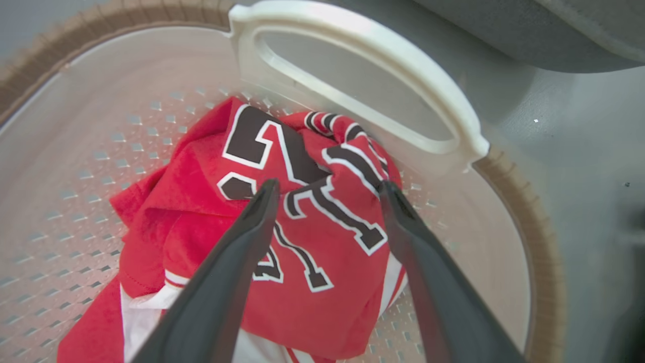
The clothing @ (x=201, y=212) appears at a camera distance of 14.7 cm.
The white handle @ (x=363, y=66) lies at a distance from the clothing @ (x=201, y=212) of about 12.1 cm.
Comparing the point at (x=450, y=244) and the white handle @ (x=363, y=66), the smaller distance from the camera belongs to the white handle @ (x=363, y=66).
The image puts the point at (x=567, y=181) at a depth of 28.8 cm.
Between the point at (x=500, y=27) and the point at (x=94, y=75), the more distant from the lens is the point at (x=500, y=27).
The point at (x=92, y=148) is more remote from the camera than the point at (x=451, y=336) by 6.6 cm.
